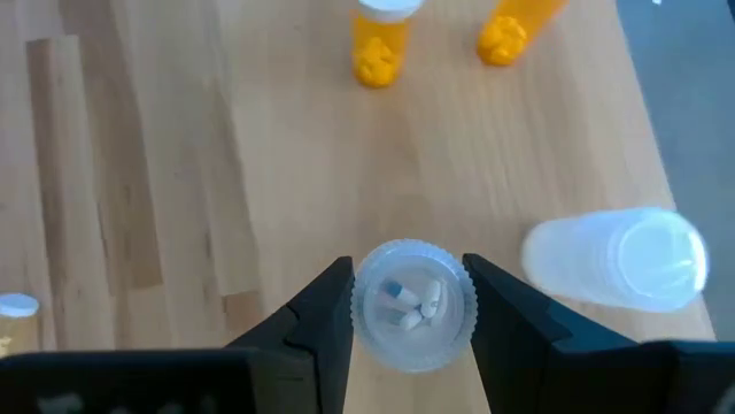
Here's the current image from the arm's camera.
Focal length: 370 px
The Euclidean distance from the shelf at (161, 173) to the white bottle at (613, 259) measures 32.8 centimeters.
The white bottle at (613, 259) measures 3.0 centimeters across.
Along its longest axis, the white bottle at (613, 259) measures 6.7 centimeters.
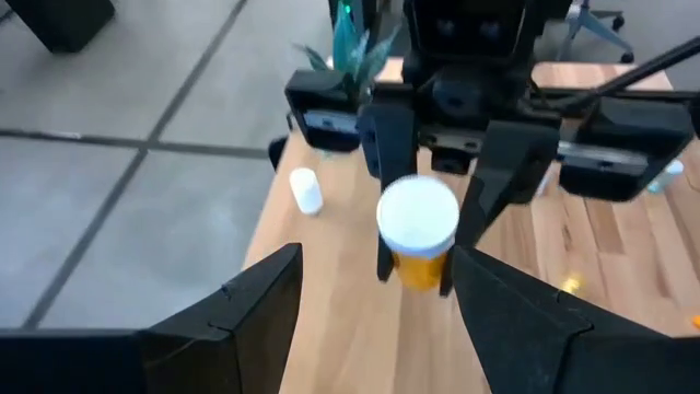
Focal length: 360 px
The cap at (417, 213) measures 2.6 centimeters across.
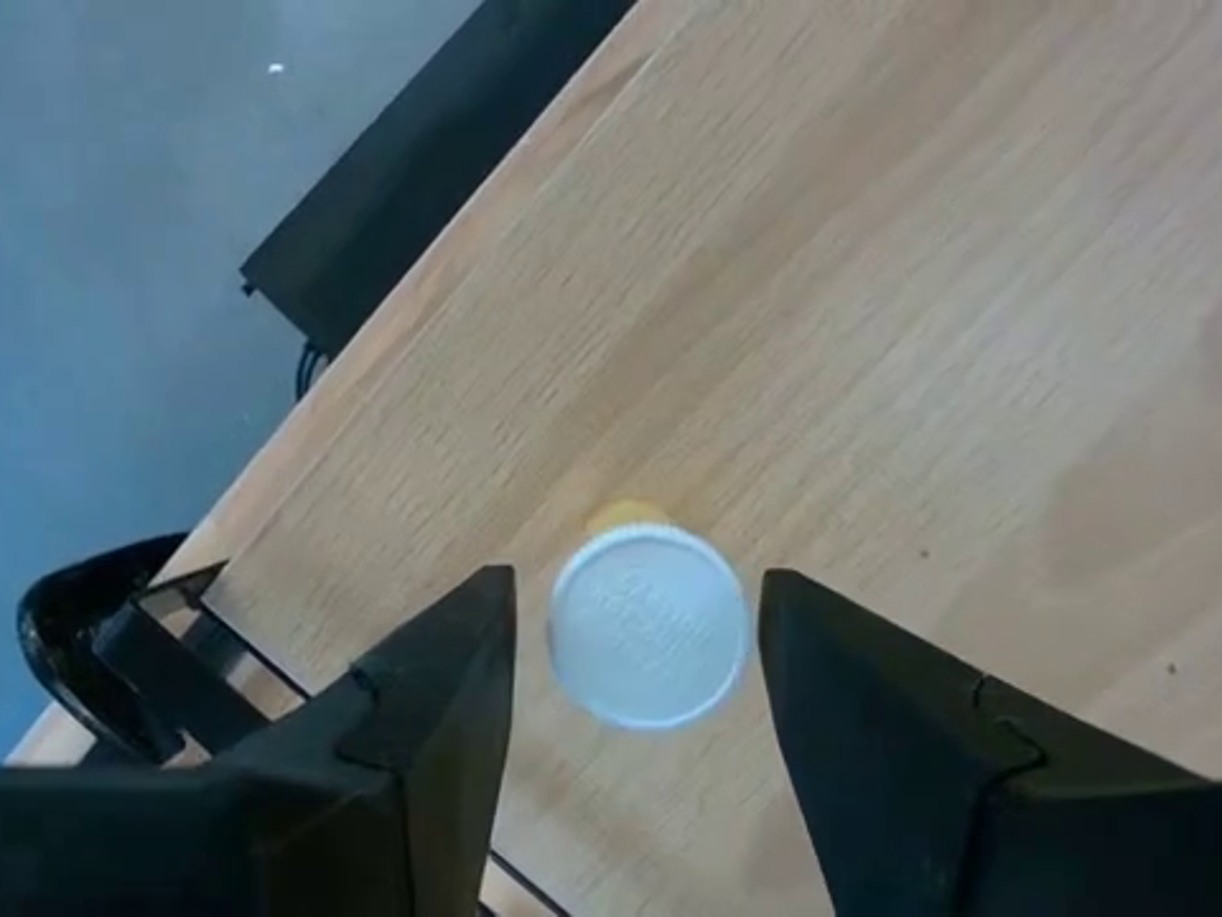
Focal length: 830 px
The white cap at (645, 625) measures 2.7 centimeters across.
